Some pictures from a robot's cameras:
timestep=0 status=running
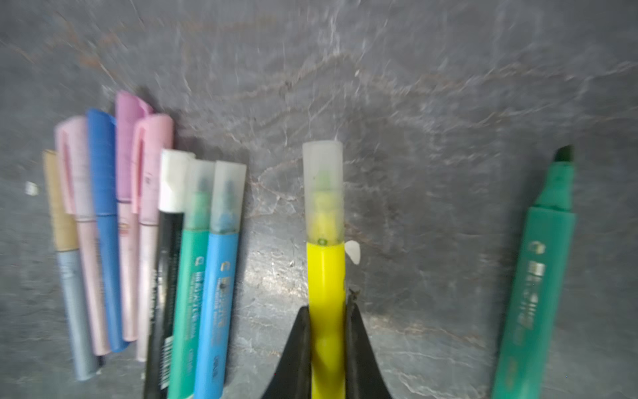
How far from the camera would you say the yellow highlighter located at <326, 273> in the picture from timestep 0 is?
approximately 82 millimeters
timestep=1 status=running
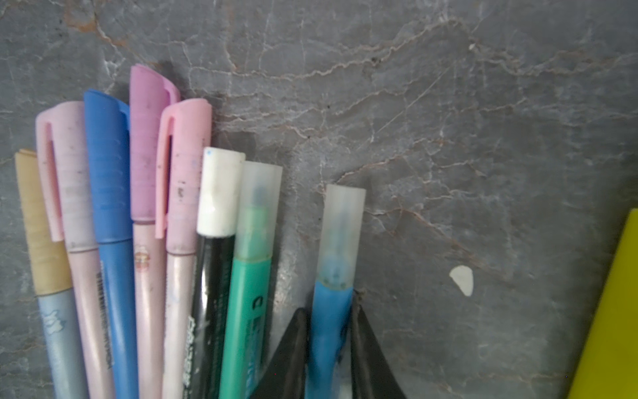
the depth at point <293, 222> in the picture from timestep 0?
approximately 126 millimeters
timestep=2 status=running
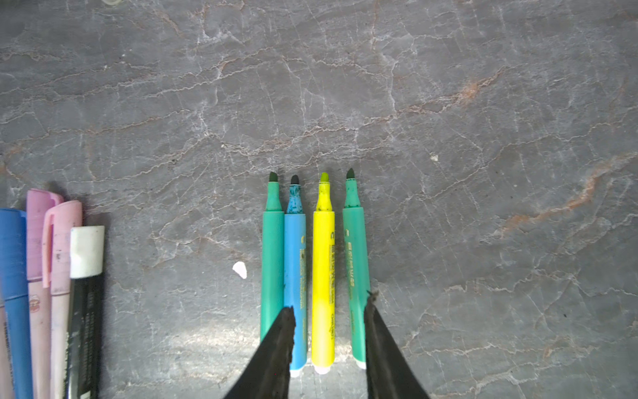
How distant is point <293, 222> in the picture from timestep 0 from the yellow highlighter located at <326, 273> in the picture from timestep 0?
approximately 48 millimeters
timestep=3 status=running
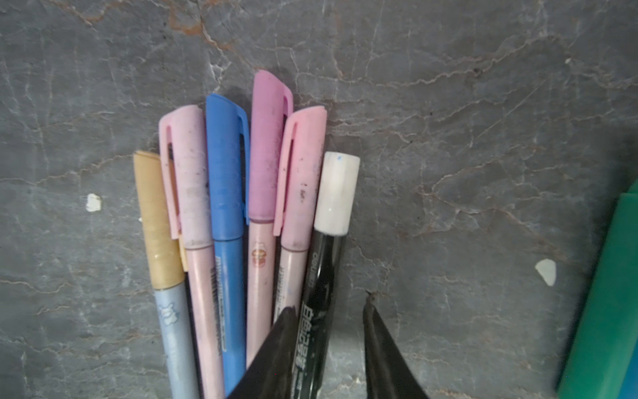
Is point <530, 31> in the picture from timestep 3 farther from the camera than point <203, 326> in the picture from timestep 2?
no
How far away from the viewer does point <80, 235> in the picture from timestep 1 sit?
approximately 93 millimeters
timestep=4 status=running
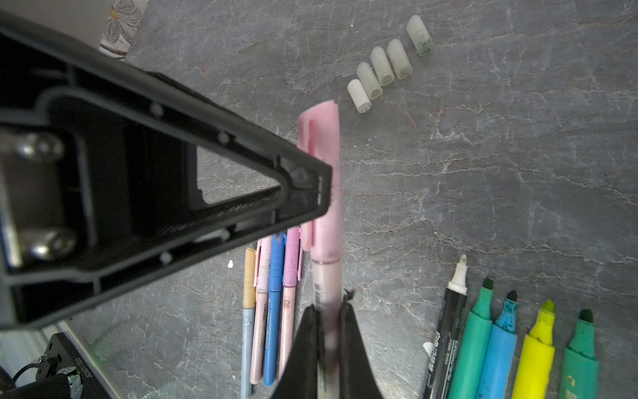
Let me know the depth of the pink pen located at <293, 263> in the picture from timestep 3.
approximately 99 millimeters
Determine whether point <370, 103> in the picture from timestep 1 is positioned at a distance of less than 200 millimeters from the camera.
yes
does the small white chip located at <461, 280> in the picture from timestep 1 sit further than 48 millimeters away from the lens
yes
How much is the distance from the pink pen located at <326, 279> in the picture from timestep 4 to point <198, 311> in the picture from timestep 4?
approximately 266 millimeters
